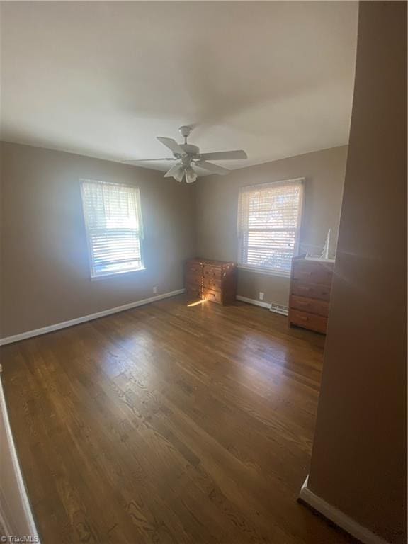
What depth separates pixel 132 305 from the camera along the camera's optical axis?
3879 mm

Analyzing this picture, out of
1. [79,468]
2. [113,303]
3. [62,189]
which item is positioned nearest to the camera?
[79,468]

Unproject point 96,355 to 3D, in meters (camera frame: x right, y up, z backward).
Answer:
(-1.27, -0.99, -2.47)

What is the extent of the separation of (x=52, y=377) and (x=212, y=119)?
300cm

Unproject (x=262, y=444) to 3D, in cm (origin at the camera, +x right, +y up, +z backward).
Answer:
(40, -119, -145)

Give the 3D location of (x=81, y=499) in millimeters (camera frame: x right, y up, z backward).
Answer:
(-683, -1266, -1166)

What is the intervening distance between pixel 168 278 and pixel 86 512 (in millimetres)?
3472

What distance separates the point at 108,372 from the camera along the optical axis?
218cm

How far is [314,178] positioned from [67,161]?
348 centimetres

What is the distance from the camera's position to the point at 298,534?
3.39 feet

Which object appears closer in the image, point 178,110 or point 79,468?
point 79,468

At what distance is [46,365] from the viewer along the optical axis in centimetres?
230

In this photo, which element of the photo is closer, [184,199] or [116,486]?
[116,486]

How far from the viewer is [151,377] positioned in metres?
2.10

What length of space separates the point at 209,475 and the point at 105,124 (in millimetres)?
3042

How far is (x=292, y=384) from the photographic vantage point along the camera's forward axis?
199 centimetres

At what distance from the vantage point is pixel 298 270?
2.90m

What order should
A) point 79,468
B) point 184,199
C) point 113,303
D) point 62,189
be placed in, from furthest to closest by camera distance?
point 184,199
point 113,303
point 62,189
point 79,468

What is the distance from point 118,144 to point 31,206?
1.38 metres

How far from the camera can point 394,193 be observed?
2.44ft

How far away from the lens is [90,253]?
327 centimetres

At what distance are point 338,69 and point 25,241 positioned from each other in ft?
11.7
